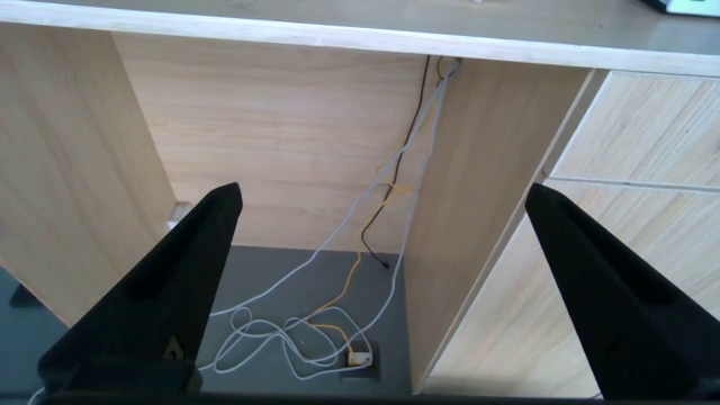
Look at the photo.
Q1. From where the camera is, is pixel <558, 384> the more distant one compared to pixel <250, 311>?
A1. No.

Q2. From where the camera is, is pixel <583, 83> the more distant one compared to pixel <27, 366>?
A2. No.

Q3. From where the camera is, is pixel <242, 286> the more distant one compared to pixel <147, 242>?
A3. Yes.

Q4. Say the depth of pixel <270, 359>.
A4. About 43.6 in.

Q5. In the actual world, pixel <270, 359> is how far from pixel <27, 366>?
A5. About 24.6 in.

